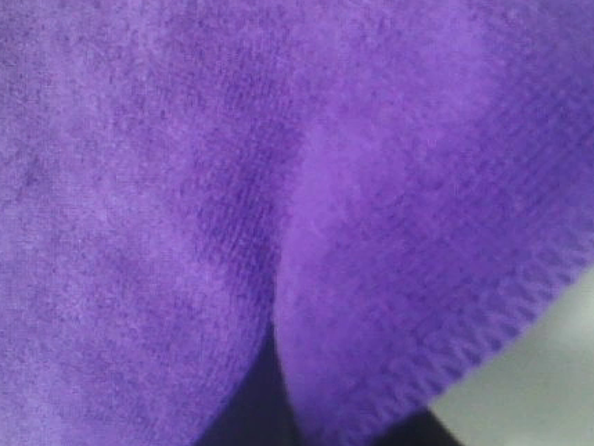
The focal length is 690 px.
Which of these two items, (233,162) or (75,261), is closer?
(233,162)

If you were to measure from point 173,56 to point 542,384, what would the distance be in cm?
8.8

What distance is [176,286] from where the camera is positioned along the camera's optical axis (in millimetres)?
134

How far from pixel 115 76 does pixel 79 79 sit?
1.0cm

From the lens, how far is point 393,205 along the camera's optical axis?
0.095 meters

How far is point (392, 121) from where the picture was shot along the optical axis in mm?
99

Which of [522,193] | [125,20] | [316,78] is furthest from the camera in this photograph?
[125,20]

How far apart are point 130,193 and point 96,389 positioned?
0.043m

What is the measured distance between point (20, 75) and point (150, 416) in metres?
0.079

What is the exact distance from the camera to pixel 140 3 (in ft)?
0.446

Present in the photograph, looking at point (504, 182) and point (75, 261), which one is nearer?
point (504, 182)

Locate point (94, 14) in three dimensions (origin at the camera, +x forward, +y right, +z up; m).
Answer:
(0.142, -0.041, 0.043)

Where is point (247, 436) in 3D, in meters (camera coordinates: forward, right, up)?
(0.082, -0.006, -0.025)

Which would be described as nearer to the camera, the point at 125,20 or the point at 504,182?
the point at 504,182

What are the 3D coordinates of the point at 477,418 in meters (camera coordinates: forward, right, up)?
(0.116, 0.030, -0.032)

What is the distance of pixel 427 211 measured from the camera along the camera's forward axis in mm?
91

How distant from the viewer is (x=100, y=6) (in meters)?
0.141

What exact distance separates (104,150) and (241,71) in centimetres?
3.8

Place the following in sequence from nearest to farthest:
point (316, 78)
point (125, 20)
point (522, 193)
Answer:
point (522, 193), point (316, 78), point (125, 20)

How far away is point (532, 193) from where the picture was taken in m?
0.084

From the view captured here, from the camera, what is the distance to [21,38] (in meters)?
0.153

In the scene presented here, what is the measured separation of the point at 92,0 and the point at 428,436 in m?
0.109

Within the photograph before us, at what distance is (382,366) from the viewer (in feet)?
0.287
